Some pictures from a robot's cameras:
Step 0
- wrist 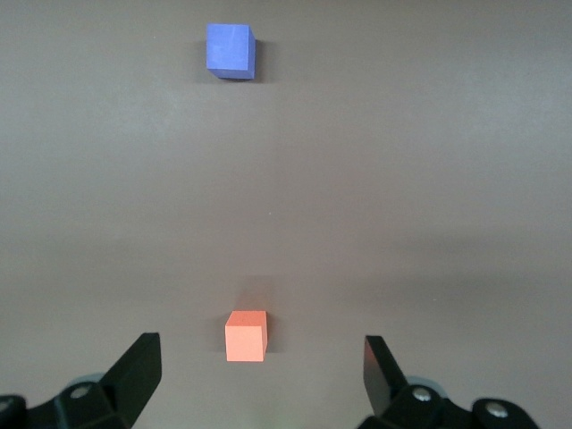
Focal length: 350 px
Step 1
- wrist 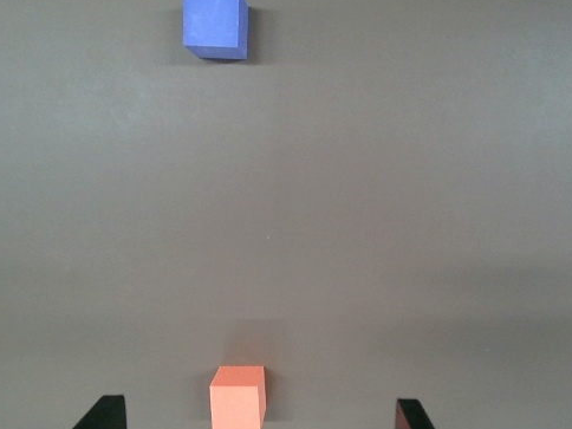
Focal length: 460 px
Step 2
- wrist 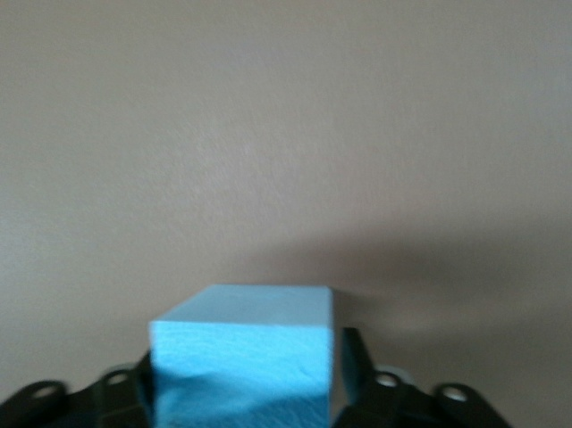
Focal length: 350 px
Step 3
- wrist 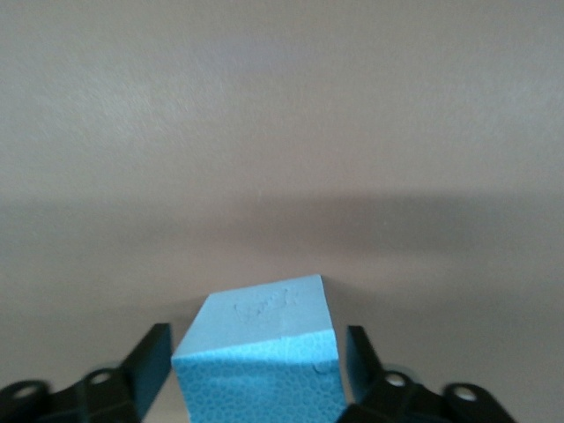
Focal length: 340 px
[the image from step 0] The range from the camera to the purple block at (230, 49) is 0.482 m.
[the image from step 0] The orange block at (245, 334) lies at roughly 0.559 m from the camera.
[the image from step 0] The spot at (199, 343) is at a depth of 0.630 m.
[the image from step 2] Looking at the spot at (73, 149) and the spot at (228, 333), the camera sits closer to the spot at (228, 333).
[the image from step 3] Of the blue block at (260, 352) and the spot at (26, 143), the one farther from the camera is the spot at (26, 143).
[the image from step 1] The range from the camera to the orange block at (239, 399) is 0.548 m.
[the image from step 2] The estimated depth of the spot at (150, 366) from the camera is 0.121 m.
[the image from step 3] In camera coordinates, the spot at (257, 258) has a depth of 0.177 m.
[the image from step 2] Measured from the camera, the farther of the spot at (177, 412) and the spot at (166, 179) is the spot at (166, 179).
